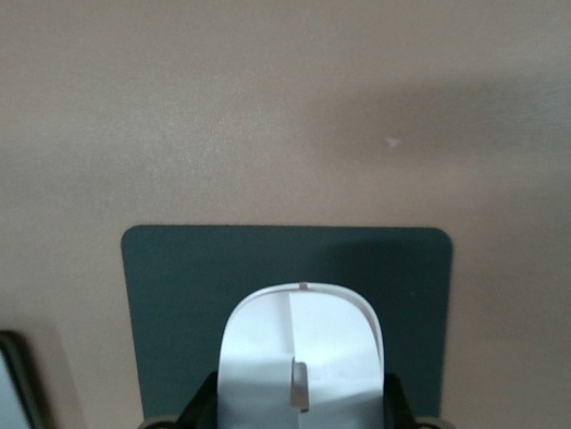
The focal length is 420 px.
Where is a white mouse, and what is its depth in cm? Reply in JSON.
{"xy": [300, 372], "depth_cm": 13.6}
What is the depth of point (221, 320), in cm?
21.6
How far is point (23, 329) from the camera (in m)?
0.226
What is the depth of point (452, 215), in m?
0.199
